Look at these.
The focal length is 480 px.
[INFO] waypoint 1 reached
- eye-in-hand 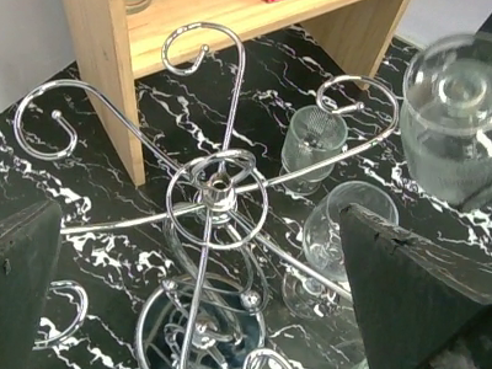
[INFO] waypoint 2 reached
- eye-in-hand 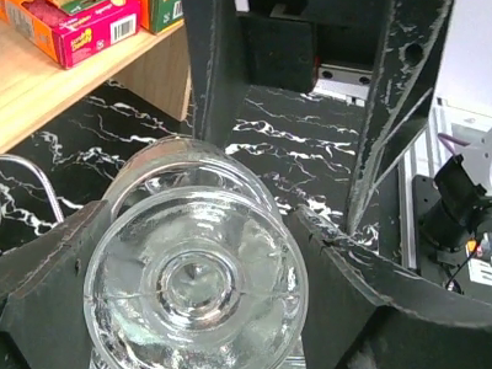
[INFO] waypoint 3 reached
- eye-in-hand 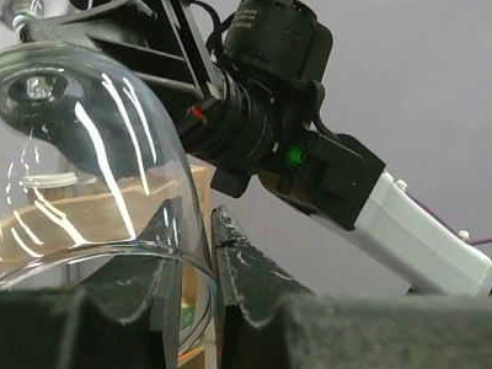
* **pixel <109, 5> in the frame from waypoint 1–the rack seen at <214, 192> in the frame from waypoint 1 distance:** 22.1 cm
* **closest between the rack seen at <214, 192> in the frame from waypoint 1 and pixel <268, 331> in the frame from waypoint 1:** The rack seen at <214, 192> in the frame from waypoint 1
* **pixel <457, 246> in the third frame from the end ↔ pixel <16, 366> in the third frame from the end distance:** 62.2 cm
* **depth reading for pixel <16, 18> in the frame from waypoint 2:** 47.8 cm
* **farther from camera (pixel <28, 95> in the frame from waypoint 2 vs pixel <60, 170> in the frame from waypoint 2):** Pixel <60, 170> in the frame from waypoint 2
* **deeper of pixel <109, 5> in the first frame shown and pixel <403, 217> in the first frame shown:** Pixel <403, 217> in the first frame shown
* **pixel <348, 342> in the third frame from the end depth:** 56.3 cm
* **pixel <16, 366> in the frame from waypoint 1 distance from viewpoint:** 11.3 cm
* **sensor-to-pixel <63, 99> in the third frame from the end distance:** 69.6 cm
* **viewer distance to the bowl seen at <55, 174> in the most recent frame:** 13.2 cm
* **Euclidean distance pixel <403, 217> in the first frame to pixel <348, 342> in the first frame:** 18.9 cm
